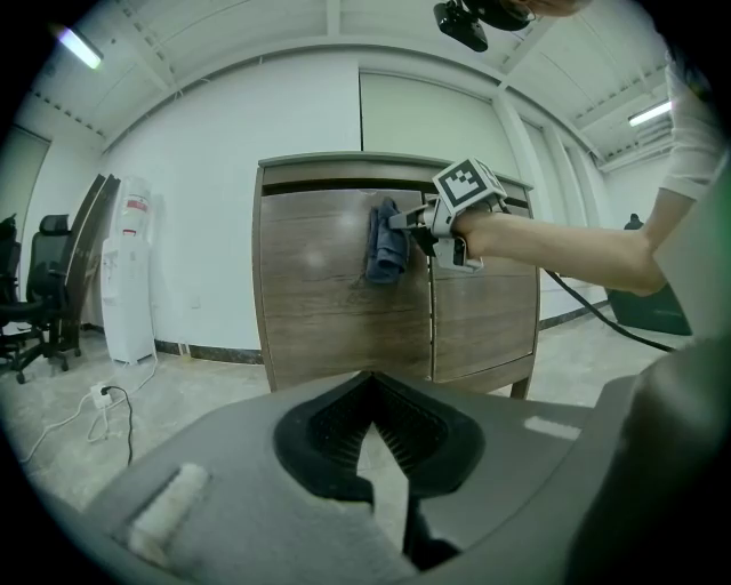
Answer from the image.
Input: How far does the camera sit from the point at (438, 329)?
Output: Close to 36.6 centimeters.
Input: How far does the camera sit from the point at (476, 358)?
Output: Close to 37.7 centimeters.
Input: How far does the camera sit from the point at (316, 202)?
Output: Close to 33.0 centimeters.
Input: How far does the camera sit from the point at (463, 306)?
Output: Close to 36.9 centimeters.
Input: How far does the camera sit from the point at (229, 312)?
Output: Close to 83.1 centimeters.
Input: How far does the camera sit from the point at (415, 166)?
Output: Close to 34.6 centimeters.
